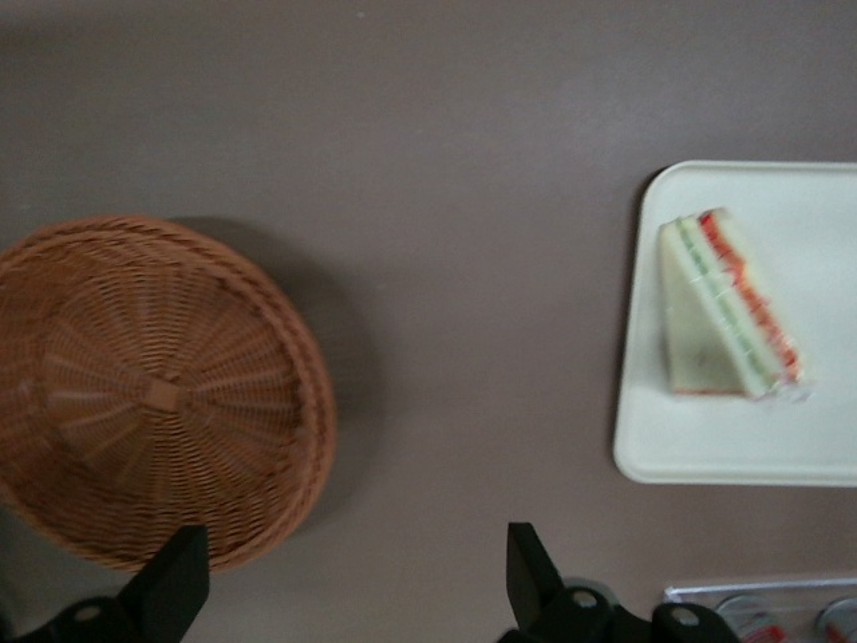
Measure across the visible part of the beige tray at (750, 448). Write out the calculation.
Physical size ≈ 26.7 cm
Opposite edges: (734, 483), (740, 162)
Size in pixels = √((740 − 734)² + (483 − 162)²) = 321 px
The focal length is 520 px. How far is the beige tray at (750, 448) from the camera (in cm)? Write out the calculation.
Depth = focal length × physical size / size in pixels = 520 × 26.7 / 321 = 43.3 cm
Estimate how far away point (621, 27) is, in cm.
36.8
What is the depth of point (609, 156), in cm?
38.8
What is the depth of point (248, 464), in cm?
43.7
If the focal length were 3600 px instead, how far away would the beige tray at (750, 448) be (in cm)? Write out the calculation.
Depth = focal length × physical size / size in pixels = 3600 × 26.7 / 321 = 299.4 cm
